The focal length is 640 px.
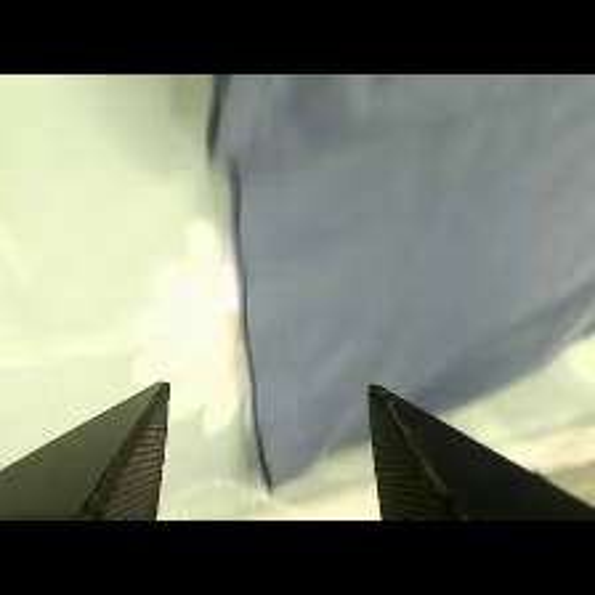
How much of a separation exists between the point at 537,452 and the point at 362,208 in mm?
278

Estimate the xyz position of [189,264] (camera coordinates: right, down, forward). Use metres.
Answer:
(-0.031, -0.015, 0.225)

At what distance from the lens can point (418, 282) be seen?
0.283 m

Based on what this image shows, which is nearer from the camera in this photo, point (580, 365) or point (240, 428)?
point (240, 428)

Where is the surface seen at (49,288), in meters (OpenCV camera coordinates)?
(-0.074, -0.006, 0.206)

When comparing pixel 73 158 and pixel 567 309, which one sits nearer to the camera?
pixel 73 158

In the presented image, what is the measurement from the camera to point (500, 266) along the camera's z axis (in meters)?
0.303

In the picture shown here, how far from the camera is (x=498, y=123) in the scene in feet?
0.825

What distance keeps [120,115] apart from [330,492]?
241 millimetres

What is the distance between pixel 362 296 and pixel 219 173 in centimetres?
9.2

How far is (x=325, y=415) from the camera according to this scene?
309 mm

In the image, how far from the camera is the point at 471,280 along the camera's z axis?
0.982 feet

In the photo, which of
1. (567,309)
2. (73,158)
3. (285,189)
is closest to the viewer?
(73,158)

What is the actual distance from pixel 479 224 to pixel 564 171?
0.047m

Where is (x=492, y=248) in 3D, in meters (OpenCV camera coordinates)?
(0.099, -0.027, 0.293)

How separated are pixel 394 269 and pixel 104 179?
0.131 meters

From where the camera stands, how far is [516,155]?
0.266m

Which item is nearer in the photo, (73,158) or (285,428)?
(73,158)

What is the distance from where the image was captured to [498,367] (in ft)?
1.160

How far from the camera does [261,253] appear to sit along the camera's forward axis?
23.6 centimetres

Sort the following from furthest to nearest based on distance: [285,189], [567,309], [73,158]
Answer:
[567,309] > [285,189] > [73,158]

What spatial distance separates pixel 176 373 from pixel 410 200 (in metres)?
0.115

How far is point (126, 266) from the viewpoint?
0.702ft
